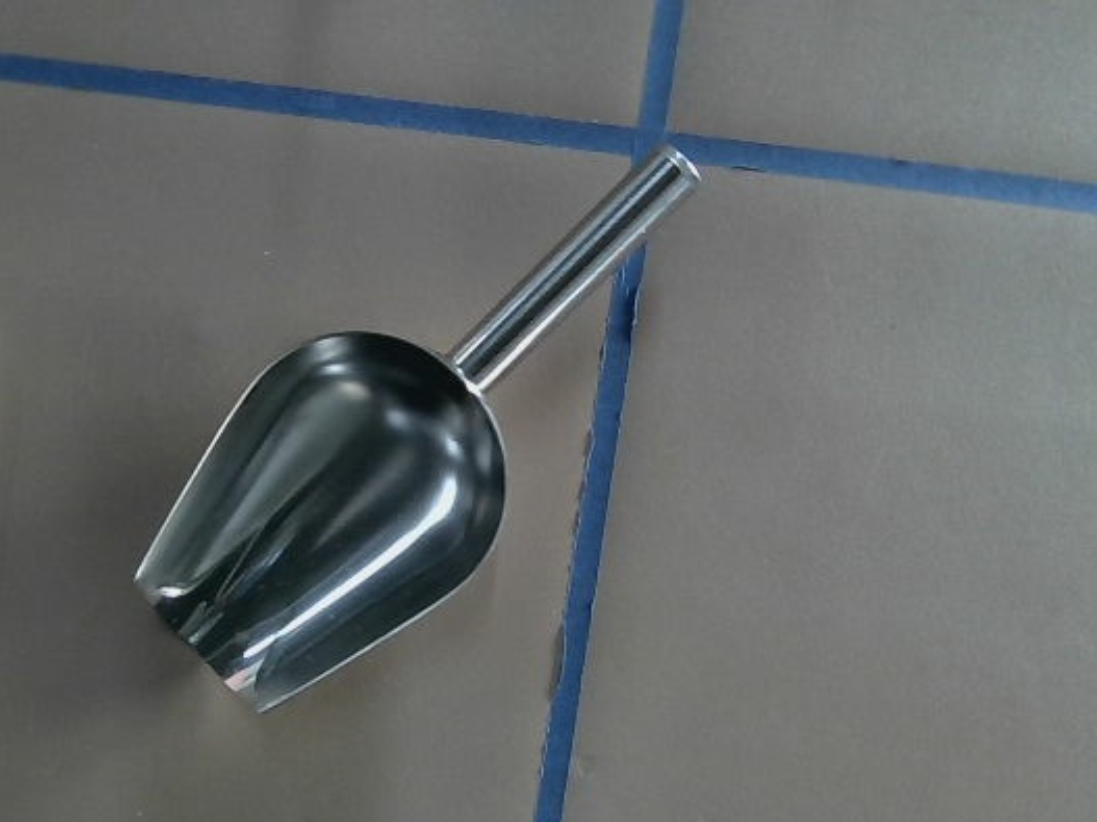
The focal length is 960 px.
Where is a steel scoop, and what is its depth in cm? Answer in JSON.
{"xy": [340, 504], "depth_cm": 33.3}
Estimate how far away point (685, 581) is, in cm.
35.4
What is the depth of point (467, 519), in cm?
32.8
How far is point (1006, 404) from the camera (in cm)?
34.5
